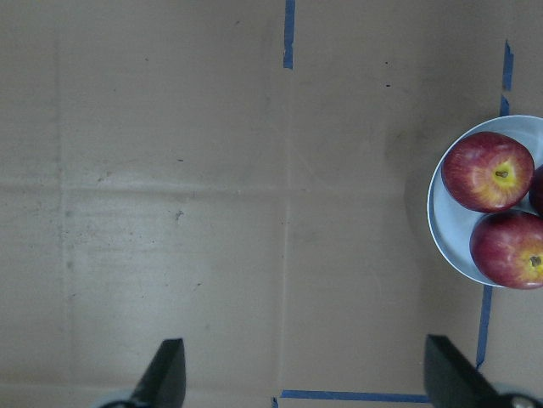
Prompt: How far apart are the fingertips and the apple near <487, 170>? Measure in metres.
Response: 0.284 m, roughly.

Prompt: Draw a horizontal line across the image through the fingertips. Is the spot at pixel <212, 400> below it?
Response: Yes.

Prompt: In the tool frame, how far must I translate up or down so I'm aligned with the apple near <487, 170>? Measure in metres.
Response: Move the gripper 0.070 m up.

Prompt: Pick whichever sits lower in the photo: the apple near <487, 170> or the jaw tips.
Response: The jaw tips are lower in the photo.

